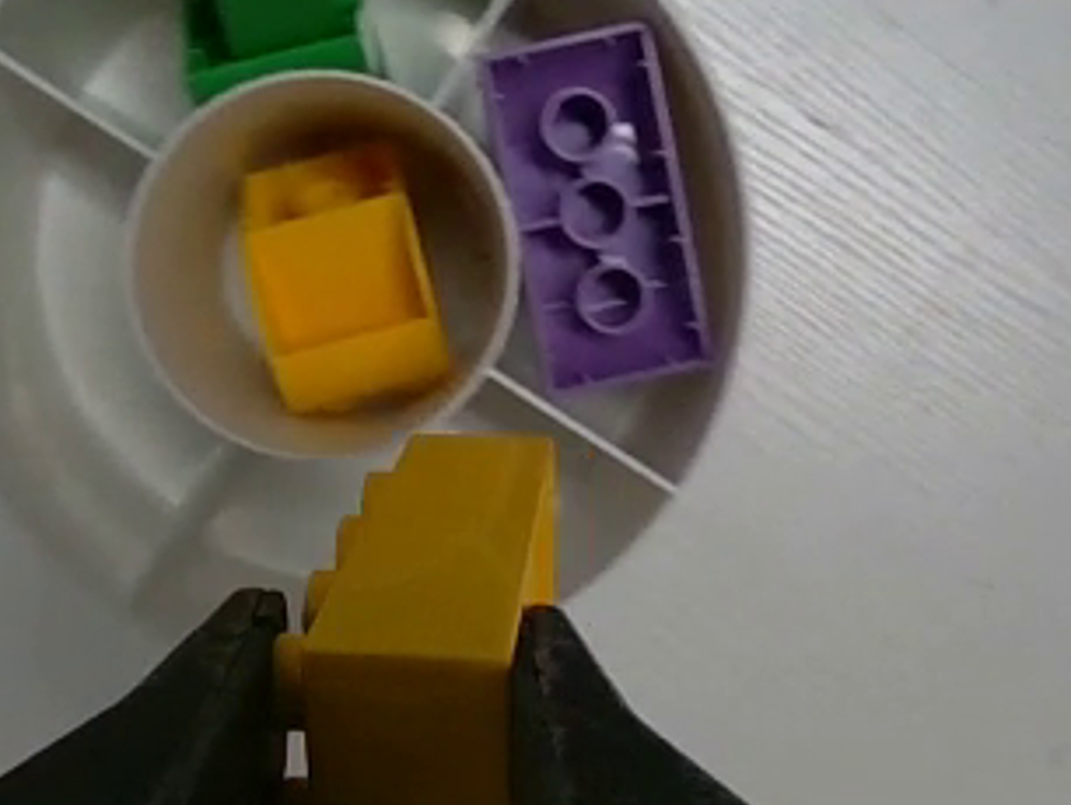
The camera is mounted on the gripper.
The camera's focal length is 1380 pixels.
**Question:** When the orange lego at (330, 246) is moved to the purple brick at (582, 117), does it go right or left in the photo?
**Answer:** right

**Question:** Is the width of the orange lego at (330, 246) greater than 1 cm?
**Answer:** Yes.

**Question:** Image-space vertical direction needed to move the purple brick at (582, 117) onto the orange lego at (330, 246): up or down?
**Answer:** down

